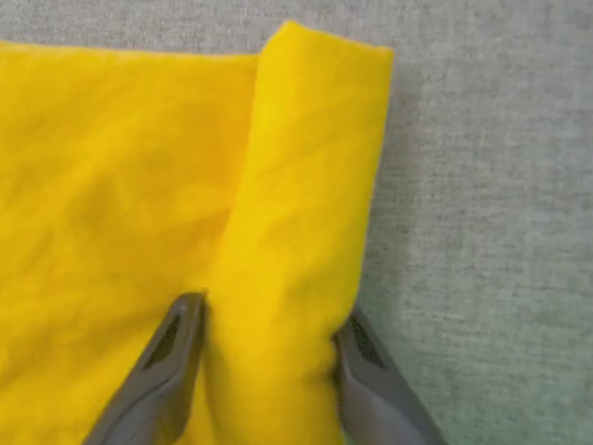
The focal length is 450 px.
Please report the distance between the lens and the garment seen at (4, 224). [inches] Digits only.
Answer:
3.7
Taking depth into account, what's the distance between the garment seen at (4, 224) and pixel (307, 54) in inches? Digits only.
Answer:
2.9
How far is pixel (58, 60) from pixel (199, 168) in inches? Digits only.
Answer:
1.6
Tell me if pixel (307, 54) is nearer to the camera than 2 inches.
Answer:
no
